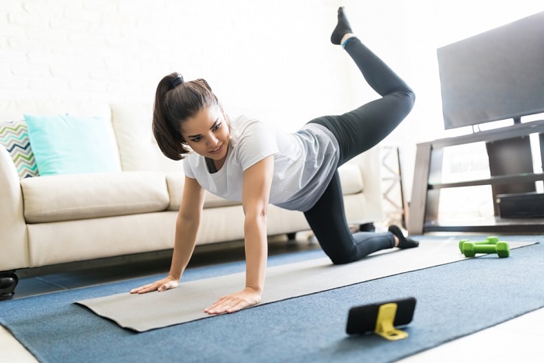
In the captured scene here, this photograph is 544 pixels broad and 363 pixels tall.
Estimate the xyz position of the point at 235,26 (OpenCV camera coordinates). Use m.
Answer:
(-0.29, -1.26, 4.00)

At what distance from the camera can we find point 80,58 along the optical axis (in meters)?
3.25

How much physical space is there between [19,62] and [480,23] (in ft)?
10.4

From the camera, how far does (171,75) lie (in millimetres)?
1472

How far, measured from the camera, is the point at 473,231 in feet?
9.33

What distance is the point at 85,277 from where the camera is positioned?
2564 mm

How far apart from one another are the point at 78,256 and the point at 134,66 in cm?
174

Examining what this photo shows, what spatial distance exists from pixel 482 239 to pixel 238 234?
1.28m

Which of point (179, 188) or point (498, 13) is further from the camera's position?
point (498, 13)

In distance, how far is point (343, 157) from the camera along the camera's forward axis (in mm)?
1916

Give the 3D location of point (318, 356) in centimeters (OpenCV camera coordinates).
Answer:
(8, 31, 87)

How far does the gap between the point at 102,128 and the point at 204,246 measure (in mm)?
1128

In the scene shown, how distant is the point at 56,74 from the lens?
316cm

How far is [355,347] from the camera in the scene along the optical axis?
91 cm

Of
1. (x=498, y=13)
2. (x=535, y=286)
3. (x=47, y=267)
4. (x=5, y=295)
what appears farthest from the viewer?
(x=498, y=13)

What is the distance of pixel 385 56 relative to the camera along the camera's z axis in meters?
4.38

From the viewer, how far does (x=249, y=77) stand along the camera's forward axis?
402 centimetres

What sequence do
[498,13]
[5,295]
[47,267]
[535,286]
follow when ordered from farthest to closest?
[498,13] → [47,267] → [5,295] → [535,286]

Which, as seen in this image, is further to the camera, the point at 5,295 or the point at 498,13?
the point at 498,13

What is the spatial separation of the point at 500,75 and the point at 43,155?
2.57m

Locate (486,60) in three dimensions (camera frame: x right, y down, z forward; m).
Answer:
(1.28, -0.72, 2.94)

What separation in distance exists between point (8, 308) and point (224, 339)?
1.05 m

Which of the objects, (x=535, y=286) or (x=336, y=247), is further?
(x=336, y=247)
